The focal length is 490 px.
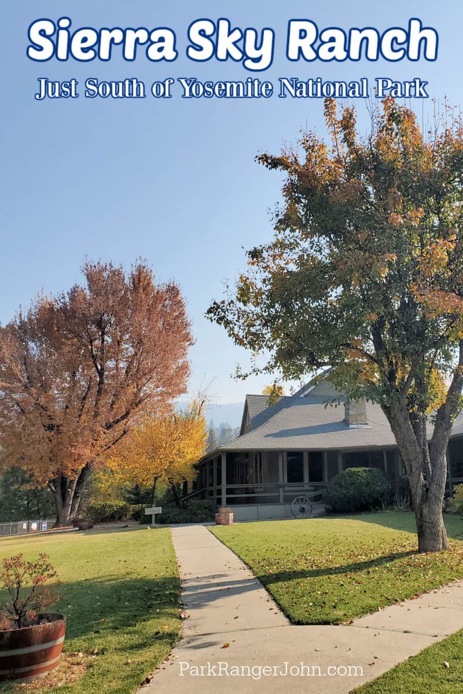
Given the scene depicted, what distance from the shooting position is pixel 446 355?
37.0ft

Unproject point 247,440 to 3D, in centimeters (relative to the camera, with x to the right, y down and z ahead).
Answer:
(84, 479, 2516)

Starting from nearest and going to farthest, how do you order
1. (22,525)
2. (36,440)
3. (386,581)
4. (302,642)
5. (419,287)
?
(302,642) < (386,581) < (419,287) < (36,440) < (22,525)

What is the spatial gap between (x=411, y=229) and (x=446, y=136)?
2.28 m

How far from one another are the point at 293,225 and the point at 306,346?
117 inches

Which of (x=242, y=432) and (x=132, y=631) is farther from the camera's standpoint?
(x=242, y=432)

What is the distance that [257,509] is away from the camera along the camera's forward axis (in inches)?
982

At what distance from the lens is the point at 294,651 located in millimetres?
5340

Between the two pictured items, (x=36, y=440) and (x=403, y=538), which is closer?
(x=403, y=538)

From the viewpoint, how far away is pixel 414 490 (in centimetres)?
1093

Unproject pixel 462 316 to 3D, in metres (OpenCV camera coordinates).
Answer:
(4.52, -0.59, 9.66)

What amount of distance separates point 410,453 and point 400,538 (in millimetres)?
3823

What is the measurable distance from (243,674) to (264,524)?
15.2 meters

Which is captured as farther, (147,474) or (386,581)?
(147,474)

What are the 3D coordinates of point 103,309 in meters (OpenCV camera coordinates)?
(-6.84, -1.99, 26.38)

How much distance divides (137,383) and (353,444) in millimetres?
11793

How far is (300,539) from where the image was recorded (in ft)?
46.3

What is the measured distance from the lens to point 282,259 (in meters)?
12.3

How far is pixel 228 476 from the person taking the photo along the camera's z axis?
34469 mm

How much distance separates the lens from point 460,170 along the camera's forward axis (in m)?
10.9

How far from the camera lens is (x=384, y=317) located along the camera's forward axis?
1070 centimetres

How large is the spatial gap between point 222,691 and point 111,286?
24269 mm

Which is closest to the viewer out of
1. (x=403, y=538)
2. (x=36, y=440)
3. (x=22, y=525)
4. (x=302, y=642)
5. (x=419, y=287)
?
(x=302, y=642)
